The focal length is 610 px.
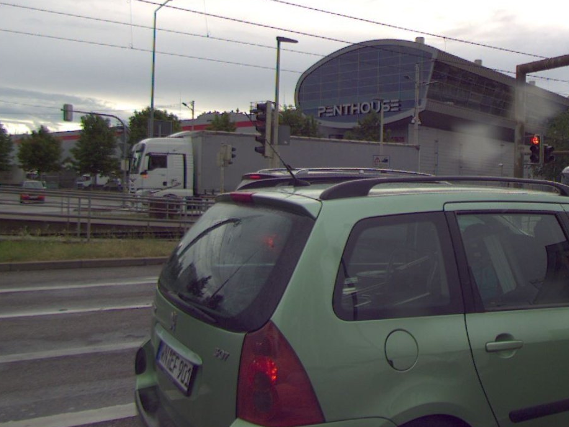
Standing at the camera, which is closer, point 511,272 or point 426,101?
point 511,272

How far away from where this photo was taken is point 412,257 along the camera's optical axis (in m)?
2.75

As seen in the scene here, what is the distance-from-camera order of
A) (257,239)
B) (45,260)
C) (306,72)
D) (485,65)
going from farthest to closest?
(306,72)
(485,65)
(45,260)
(257,239)

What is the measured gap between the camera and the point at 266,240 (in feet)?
7.30

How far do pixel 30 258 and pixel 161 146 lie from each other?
1989cm

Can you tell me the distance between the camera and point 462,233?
294cm

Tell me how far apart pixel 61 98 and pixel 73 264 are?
106 ft

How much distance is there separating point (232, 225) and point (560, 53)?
17.5 meters

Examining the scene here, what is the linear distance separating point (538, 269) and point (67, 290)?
672 centimetres

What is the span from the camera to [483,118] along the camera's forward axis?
249ft

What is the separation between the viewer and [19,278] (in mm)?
8907

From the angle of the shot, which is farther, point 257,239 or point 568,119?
point 568,119

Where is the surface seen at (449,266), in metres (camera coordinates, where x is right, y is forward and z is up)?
(0.81, 2.92, -0.25)

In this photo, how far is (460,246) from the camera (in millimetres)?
2993

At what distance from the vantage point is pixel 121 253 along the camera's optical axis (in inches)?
428

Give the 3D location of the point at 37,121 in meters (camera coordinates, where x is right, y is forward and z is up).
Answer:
(-30.92, 81.93, 11.33)

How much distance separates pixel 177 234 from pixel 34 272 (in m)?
8.10

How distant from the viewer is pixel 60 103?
131 ft

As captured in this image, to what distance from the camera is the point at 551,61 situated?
17.4 meters

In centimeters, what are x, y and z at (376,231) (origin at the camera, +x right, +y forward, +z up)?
(38, 245, -7)

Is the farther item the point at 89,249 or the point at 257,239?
the point at 89,249

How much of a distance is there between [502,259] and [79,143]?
77.5 m

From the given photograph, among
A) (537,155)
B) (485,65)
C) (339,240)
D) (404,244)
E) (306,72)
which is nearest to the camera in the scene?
(339,240)
